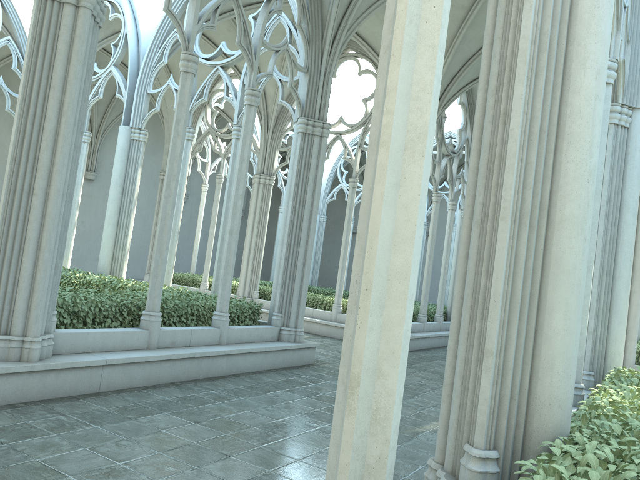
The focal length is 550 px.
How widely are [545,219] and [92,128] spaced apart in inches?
782

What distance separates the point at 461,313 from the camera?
3.12m

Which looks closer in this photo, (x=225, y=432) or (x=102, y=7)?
(x=225, y=432)

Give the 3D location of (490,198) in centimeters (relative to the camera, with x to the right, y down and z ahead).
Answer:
(89, -22, 289)

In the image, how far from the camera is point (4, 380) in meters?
4.97

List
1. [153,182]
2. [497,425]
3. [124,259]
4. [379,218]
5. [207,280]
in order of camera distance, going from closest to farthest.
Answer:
[379,218], [497,425], [124,259], [207,280], [153,182]

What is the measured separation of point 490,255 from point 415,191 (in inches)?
56.4

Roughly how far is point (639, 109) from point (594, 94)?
4790 millimetres

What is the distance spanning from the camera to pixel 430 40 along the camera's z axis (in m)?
1.60

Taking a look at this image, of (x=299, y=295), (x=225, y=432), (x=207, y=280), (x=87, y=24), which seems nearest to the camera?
(x=225, y=432)

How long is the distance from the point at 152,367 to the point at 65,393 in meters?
1.09

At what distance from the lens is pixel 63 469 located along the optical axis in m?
3.77

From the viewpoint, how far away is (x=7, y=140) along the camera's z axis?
692 inches

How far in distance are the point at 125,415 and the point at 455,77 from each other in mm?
10885

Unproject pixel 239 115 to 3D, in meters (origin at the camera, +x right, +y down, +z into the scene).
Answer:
(-1.51, -2.31, 10.33)

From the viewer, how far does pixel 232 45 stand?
594 inches

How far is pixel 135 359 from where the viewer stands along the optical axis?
242 inches

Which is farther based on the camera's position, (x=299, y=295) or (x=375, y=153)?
(x=299, y=295)

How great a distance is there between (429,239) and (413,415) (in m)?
8.58

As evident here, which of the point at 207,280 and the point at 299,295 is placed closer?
the point at 299,295

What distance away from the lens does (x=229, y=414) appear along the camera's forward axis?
5.66 metres

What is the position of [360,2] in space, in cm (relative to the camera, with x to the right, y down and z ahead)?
(68, -400, 931)

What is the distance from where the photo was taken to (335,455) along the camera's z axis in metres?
1.59
